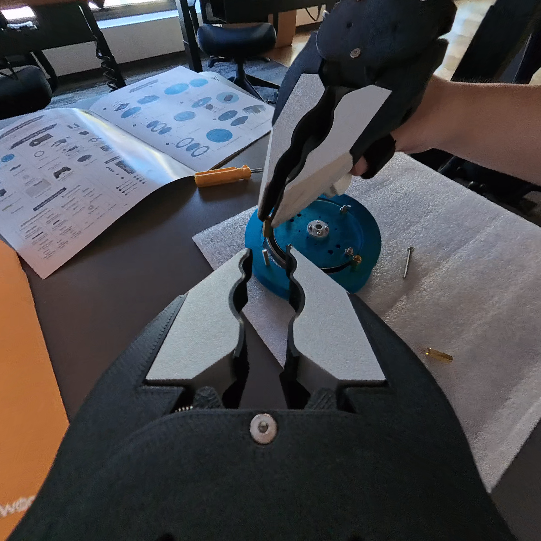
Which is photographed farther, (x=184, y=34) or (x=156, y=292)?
(x=184, y=34)

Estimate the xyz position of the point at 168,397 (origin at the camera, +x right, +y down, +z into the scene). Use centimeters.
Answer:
(-2.7, 3.4, 6.0)

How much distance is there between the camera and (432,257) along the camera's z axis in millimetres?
220

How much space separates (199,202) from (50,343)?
7.47 inches

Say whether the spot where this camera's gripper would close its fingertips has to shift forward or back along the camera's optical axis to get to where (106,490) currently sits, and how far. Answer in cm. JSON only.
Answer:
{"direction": "back", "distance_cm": 11.1}

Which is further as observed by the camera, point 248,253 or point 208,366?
point 248,253

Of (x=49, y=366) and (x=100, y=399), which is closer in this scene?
(x=100, y=399)

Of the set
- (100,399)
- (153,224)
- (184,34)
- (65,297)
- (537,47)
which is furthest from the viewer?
(184,34)

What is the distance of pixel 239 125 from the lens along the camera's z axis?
36.7 cm

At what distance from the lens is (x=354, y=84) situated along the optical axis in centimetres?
15.3

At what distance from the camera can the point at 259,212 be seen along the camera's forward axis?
0.159 m

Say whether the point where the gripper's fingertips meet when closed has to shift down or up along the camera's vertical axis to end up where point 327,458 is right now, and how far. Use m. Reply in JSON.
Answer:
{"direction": "down", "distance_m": 0.052}

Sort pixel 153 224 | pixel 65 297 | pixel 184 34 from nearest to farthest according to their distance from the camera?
pixel 65 297 < pixel 153 224 < pixel 184 34

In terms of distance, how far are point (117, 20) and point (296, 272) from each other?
3.599 m

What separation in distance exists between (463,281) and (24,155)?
52.9cm

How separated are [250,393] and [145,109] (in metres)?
0.463

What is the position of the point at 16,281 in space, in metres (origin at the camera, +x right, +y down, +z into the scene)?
(-0.221, 0.010, 0.197)

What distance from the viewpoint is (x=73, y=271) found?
220mm

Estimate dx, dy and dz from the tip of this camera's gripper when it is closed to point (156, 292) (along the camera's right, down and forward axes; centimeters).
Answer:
(-10.3, 3.5, 5.4)

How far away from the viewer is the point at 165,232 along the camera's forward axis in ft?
0.809

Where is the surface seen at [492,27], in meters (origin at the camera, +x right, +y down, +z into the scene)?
(0.389, -0.426, 0.398)

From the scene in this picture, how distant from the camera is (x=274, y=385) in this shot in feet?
0.538

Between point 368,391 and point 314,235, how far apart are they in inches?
6.12

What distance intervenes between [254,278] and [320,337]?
13.9 cm

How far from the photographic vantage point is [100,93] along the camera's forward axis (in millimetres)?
2076

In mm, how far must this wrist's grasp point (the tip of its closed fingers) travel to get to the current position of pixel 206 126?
316

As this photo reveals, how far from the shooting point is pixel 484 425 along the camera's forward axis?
0.147 meters
